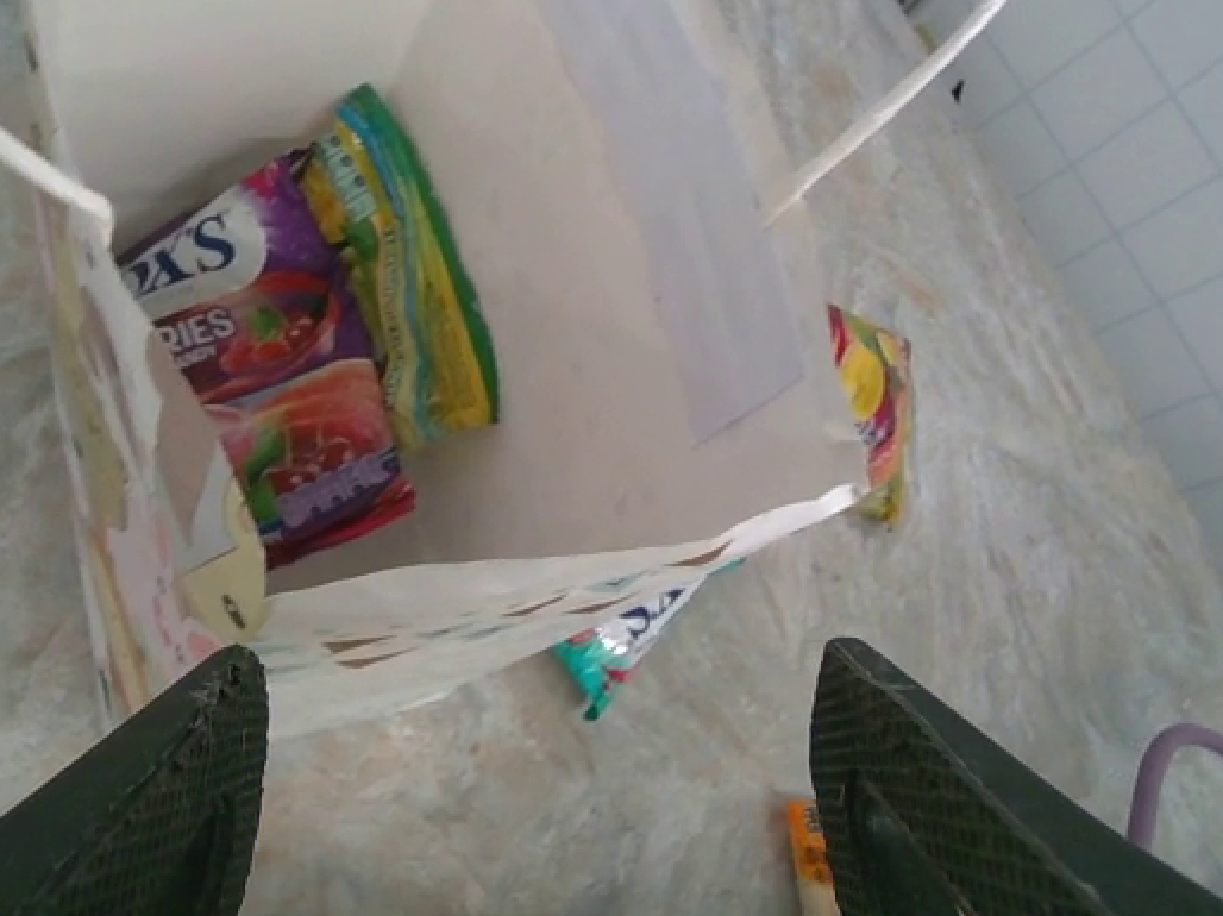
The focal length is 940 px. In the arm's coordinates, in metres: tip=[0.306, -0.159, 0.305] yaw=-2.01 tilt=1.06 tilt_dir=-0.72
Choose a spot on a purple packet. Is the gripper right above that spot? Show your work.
Purple packet: at (258, 355)
Where the gripper would land: (174, 834)
Gap right in the picture ~ -0.007 m, after correcting for the viewing angle (in raw pixels, the point is right of the landing spot)
Gap up in the picture ~ 0.151 m
Picture right, in the arm's axes = (cos(yaw), sin(yaw)) = (cos(-2.01), sin(-2.01)) = (-0.425, -0.905)
Picture up, in the arm's axes = (-sin(yaw), cos(yaw)) = (0.905, -0.425)
Move = gap right * picture right + gap up * picture up = -0.007 * (-0.425, -0.905) + 0.151 * (0.905, -0.425) = (0.140, -0.058) m
Target = tip + move = (0.306, -0.159) + (0.140, -0.058) = (0.446, -0.217) m
Distance to move = sqrt(0.140**2 + (-0.058)**2) = 0.152 m
Lined up (within 0.02 m)? 0.152 >= 0.02, so no
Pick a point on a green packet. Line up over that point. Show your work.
Green packet: at (408, 260)
Where the gripper would land: (174, 834)
Gap right in the picture ~ 0.033 m
Gap up in the picture ~ 0.177 m
Picture right, in the arm's axes = (cos(yaw), sin(yaw)) = (cos(-2.01), sin(-2.01)) = (-0.425, -0.905)
Picture up, in the arm's axes = (-sin(yaw), cos(yaw)) = (0.905, -0.425)
Move = gap right * picture right + gap up * picture up = 0.033 * (-0.425, -0.905) + 0.177 * (0.905, -0.425) = (0.146, -0.105) m
Target = tip + move = (0.306, -0.159) + (0.146, -0.105) = (0.452, -0.264) m
Distance to move = sqrt(0.146**2 + (-0.105)**2) = 0.180 m
Lined up to begin with (within 0.02 m)? 0.180 >= 0.02, so no
